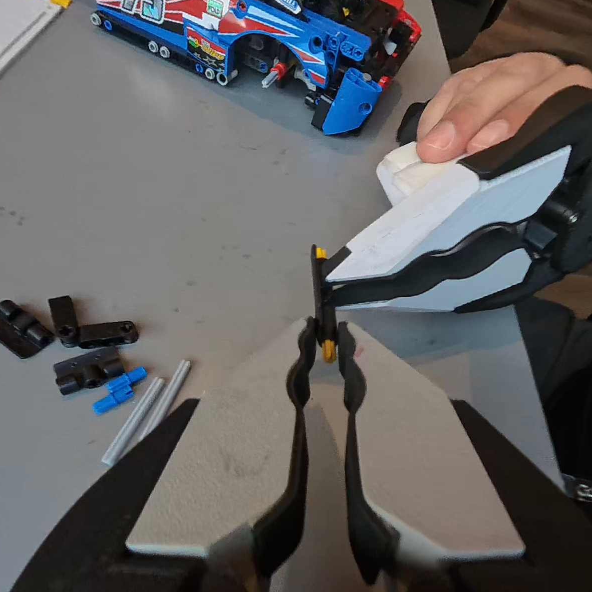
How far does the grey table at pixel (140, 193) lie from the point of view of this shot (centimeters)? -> about 23.8 centimeters
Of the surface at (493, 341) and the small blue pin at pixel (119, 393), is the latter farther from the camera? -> nope
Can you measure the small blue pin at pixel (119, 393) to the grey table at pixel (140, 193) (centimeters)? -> about 11.8 centimeters
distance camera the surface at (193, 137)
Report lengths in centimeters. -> about 27.3 centimeters
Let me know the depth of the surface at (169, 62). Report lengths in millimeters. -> about 311 millimeters
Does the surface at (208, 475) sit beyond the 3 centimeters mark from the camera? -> yep
